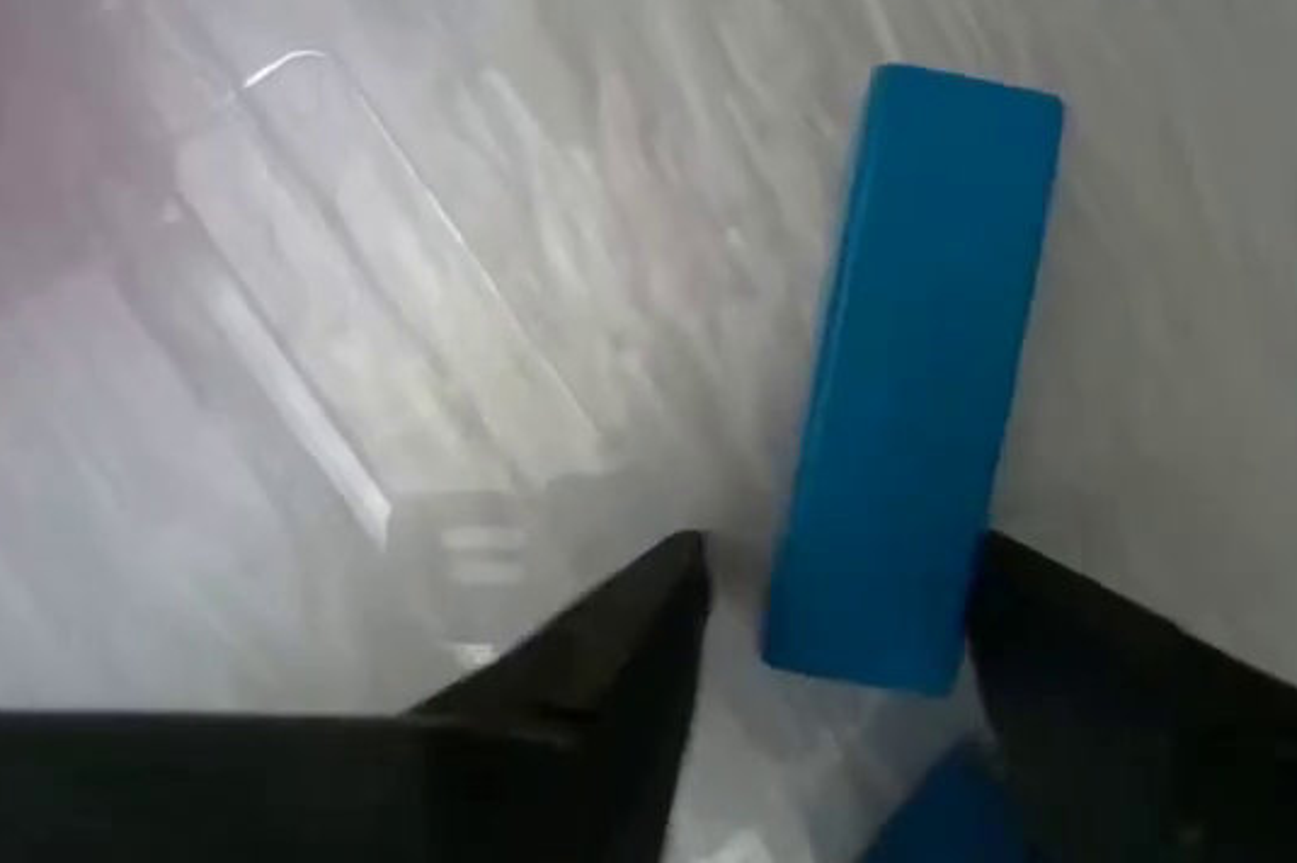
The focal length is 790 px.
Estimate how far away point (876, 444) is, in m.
0.093
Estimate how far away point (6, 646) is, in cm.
10.5
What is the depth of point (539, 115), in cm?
10.7
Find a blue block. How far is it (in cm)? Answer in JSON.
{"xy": [961, 134], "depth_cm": 9.3}
